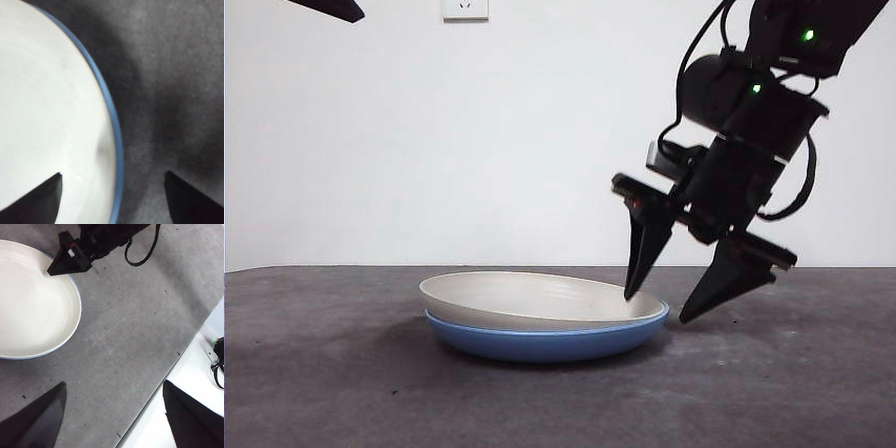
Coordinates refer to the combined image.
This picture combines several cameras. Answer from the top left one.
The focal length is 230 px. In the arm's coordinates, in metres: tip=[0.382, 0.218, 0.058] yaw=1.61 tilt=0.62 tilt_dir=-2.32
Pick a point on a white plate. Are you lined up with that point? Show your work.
White plate: pixel (15, 114)
Where the gripper would land if lowered vertically: (119, 177)
Offset right in the picture ≈ -0.079 m
Offset up in the picture ≈ 0.036 m
Picture right, in the arm's axes = (cos(yaw), sin(yaw)) = (cos(1.61), sin(1.61)) = (-0.039, 0.999)
Picture up, in the arm's axes = (-sin(yaw), cos(yaw)) = (-0.999, -0.039)
Move = offset right × picture right + offset up × picture up = -0.079 × (-0.039, 0.999) + 0.036 × (-0.999, -0.039) = (-0.033, -0.080) m
Goal = tip + move = (0.382, 0.218) + (-0.033, -0.080) = (0.349, 0.138) m
Length of the move = √((-0.033)² + (-0.080)²) = 0.087 m
Lined up (within 0.02 m)? 0.087 ≥ 0.02, so no
